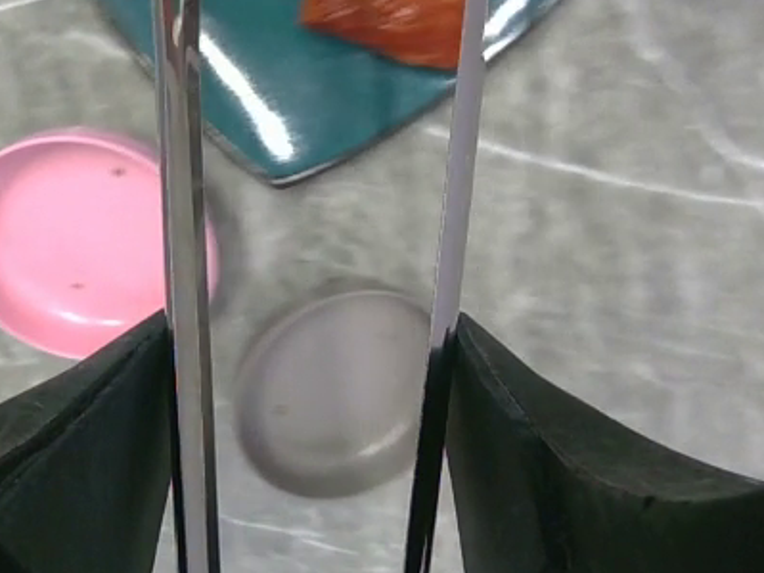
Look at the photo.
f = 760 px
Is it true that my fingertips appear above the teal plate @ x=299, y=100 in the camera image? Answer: No.
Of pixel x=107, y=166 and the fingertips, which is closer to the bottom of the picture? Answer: The fingertips.
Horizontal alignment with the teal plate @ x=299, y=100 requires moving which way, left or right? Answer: Left.
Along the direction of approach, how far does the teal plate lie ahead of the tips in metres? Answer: Roughly 0.16 m.
